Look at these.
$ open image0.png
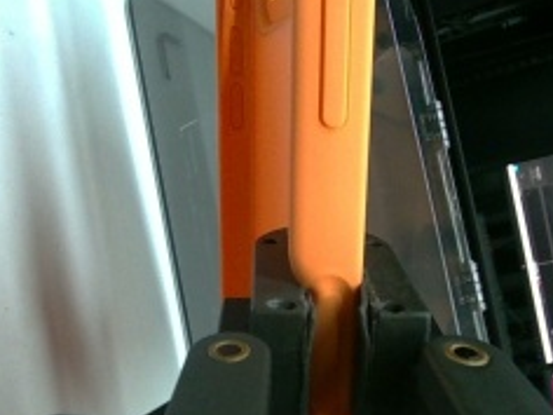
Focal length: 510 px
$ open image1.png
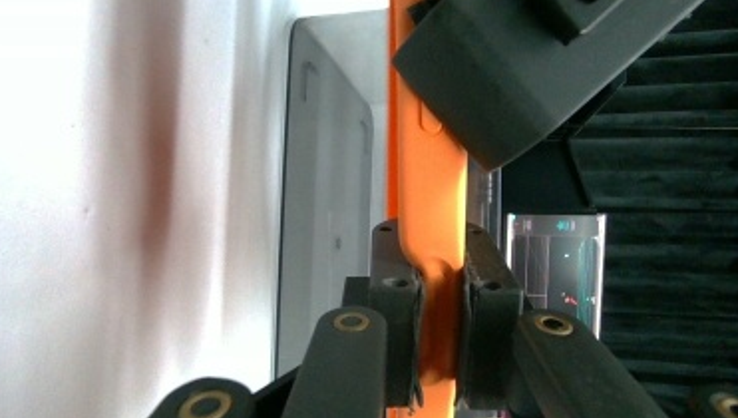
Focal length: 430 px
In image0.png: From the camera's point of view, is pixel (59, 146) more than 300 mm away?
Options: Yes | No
No
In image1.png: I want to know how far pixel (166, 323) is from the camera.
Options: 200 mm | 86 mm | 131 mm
131 mm
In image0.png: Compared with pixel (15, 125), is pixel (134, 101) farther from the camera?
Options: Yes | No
Yes
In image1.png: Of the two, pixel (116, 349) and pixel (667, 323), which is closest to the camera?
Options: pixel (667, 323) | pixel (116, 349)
pixel (116, 349)
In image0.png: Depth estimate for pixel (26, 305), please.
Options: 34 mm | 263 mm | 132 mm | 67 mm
132 mm
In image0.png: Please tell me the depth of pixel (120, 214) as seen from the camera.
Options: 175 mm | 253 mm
175 mm
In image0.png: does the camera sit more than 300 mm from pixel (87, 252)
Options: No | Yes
No
